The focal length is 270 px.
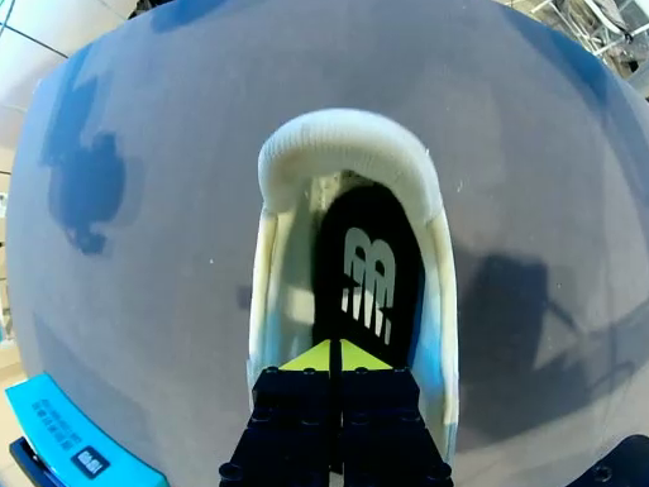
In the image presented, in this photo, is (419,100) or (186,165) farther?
(186,165)

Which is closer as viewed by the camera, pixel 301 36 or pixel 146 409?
pixel 301 36

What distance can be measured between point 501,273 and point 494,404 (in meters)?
0.114

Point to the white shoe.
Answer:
[342, 138]

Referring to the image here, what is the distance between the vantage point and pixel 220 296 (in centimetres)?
18.7

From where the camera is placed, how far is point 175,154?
19.1 cm

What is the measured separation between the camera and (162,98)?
194 millimetres

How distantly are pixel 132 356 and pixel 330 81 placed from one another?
314 millimetres

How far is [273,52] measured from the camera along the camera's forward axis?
0.178 metres

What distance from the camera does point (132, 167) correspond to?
0.199 meters

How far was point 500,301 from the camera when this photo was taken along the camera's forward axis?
0.520ft

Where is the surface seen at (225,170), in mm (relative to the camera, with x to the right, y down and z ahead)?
(-74, -54, 184)

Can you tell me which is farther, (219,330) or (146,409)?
(146,409)

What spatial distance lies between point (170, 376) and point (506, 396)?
0.982 ft

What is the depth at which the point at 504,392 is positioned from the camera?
0.158m

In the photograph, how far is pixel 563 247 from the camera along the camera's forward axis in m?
0.149

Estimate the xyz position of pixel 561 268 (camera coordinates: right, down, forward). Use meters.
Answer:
(0.186, 0.021, 0.149)

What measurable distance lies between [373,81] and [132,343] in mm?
320
